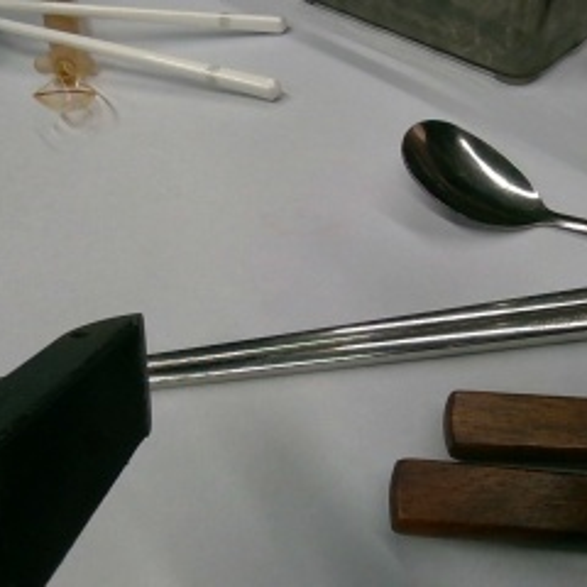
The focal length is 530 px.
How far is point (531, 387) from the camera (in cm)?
13.4
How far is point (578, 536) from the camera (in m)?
0.10
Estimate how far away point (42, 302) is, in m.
0.18
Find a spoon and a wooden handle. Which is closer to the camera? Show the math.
Spoon: pixel (463, 172), depth ≈ 16.7 cm
Wooden handle: pixel (573, 509), depth ≈ 10.6 cm
Compare the depths: 10.6 < 16.7
Answer: wooden handle
